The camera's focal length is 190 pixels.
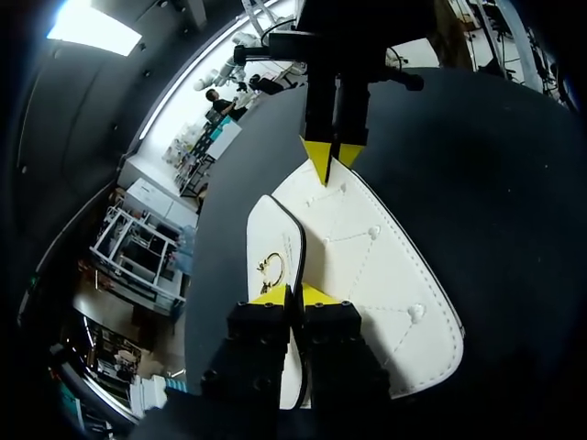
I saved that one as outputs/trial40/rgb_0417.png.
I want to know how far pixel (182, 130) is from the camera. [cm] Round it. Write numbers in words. Four hundred thirty-four centimetres.
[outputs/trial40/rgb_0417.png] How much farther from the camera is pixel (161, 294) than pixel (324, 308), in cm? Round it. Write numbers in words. Two hundred forty-two centimetres.
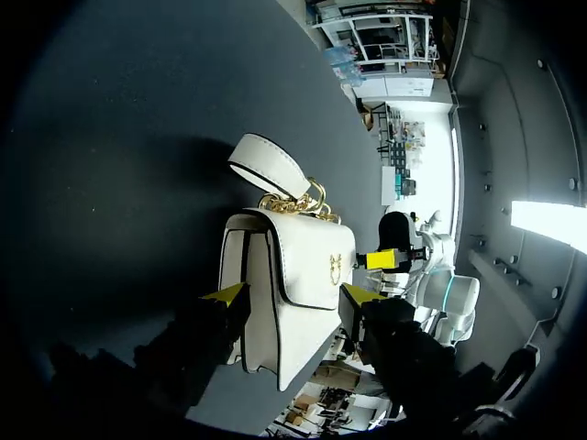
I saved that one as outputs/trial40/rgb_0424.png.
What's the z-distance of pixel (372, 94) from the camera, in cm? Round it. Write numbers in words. Three hundred fifty-nine centimetres.
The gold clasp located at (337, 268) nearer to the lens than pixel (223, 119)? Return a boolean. False
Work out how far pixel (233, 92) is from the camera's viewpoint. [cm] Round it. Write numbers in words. Thirteen centimetres.
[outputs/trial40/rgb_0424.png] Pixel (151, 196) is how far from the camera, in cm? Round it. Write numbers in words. Nine centimetres.
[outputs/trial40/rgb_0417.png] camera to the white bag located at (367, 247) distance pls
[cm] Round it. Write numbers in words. Eleven centimetres.
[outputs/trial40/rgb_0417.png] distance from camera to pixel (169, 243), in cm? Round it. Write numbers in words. Three hundred thirty-eight centimetres.
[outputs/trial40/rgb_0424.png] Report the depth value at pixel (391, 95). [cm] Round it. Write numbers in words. Three hundred forty-five centimetres.
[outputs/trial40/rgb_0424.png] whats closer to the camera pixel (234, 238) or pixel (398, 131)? Pixel (234, 238).
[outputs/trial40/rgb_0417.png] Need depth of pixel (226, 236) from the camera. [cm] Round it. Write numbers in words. Forty-one centimetres.
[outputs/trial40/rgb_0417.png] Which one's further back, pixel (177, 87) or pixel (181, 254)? Pixel (177, 87).
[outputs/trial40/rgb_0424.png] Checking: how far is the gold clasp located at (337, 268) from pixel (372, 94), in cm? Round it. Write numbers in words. Four hundred eighty-five centimetres.
